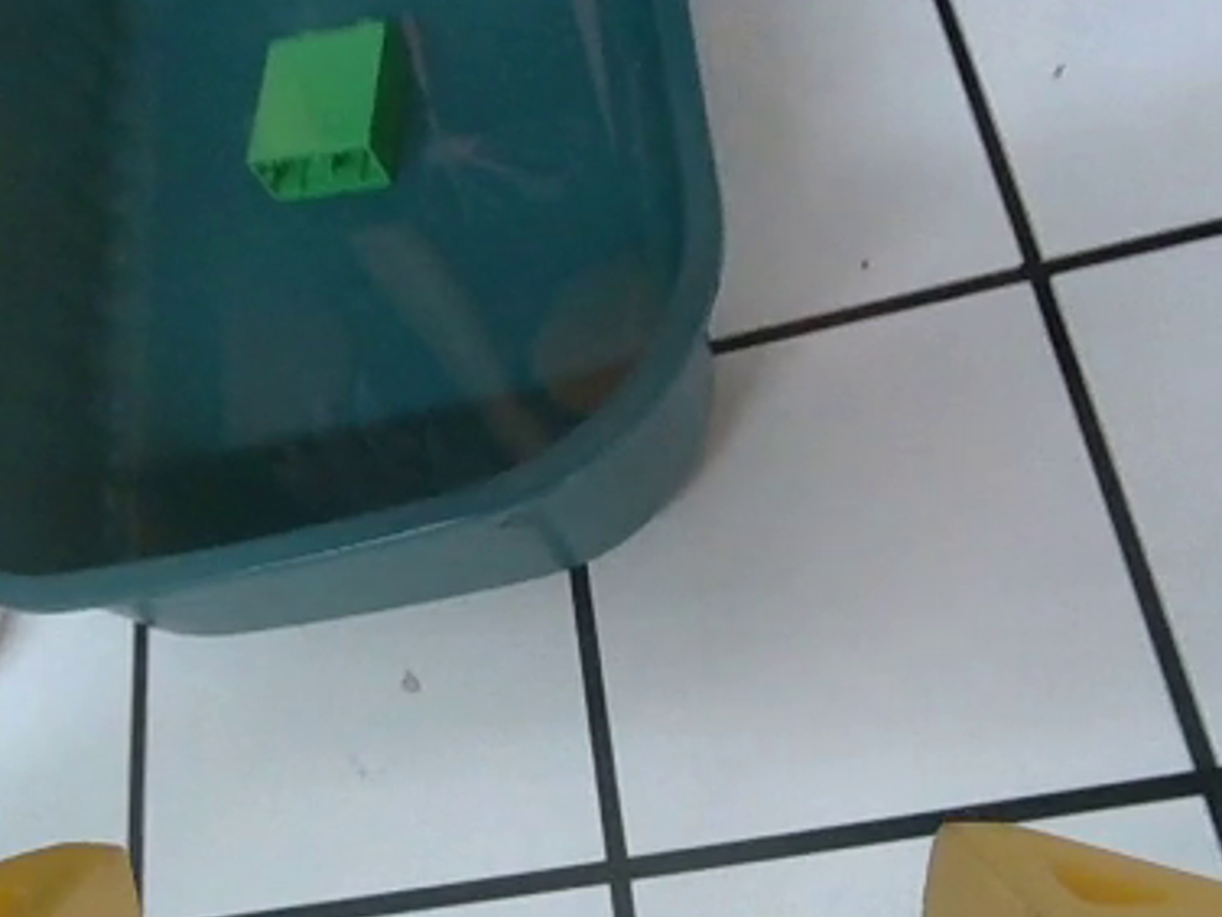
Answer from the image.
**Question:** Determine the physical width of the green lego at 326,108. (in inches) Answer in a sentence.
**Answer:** The green lego at 326,108 measures 1.4 in across.

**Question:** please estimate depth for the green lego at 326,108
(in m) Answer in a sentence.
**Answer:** The green lego at 326,108 has a depth from the camera of 0.305 m.

